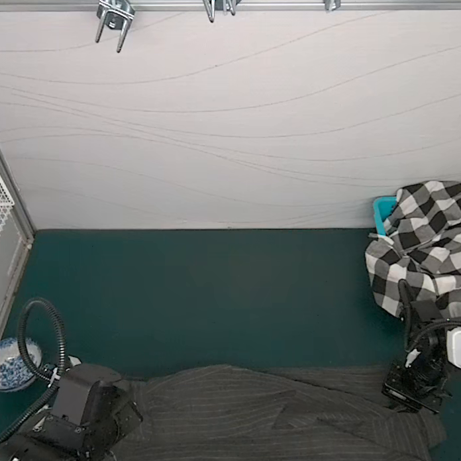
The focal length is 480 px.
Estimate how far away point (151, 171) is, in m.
1.137
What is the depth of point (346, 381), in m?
0.949
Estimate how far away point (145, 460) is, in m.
0.852
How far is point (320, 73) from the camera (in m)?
0.955
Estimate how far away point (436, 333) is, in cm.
70.8
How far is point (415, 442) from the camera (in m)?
0.881
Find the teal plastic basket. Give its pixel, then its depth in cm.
(383, 208), 116.8 cm
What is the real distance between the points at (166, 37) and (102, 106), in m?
0.221
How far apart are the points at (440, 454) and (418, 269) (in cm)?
38.0
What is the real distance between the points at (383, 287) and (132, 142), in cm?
63.8
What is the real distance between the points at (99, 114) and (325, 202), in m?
0.568
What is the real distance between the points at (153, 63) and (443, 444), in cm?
90.0
